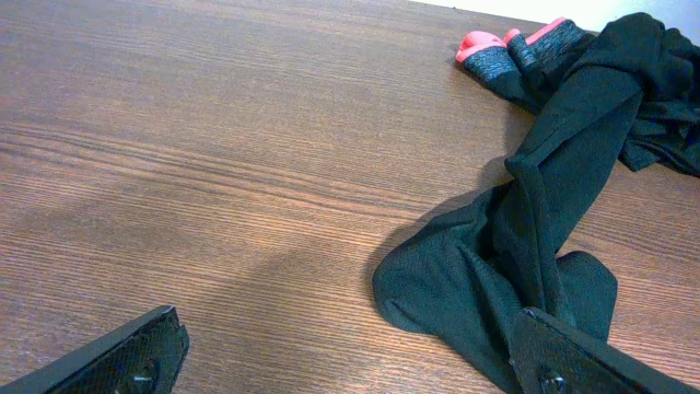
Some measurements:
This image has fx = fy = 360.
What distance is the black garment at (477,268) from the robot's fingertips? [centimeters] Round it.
13 centimetres.

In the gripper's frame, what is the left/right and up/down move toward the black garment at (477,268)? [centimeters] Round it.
Right by 7 centimetres; down by 5 centimetres.

